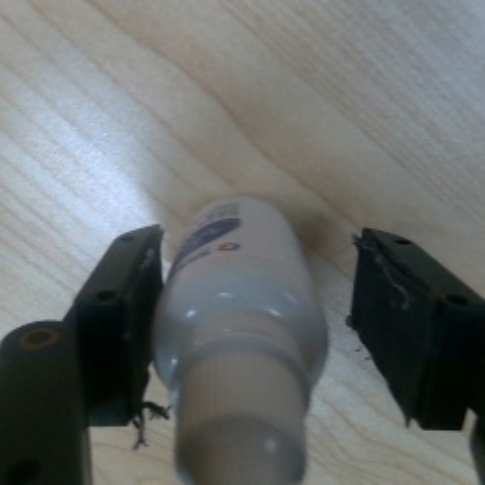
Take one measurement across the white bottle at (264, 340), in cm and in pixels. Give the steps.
Actual span: about 2.7 cm
Edges: (154, 340), (326, 340)
Span in the image = 326 - 154 = 172 px
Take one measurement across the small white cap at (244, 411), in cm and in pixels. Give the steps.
Actual span: about 1.6 cm
Edges: (178, 411), (306, 411)
Span in the image = 306 - 178 = 128 px
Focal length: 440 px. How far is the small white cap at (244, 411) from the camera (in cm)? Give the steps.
Depth = focal length * actual span / span in the image = 440 * 1.6 / 128 = 5.5 cm
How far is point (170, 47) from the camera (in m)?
0.104
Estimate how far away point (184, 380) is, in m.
0.059
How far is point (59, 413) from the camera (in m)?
0.054
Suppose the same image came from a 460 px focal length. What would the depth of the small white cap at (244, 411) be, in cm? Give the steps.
Depth = focal length * actual span / span in the image = 460 * 1.6 / 128 = 5.8 cm
